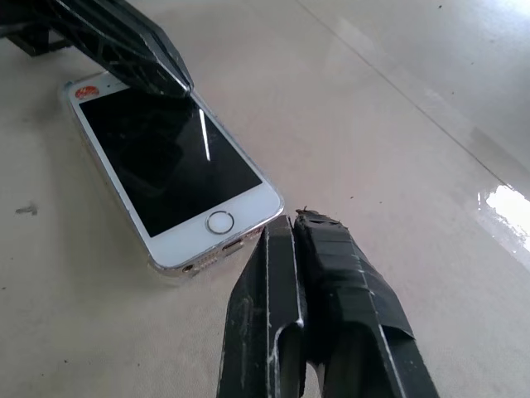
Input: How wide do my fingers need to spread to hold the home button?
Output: 11 millimetres.
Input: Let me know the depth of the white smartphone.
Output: 138 millimetres.
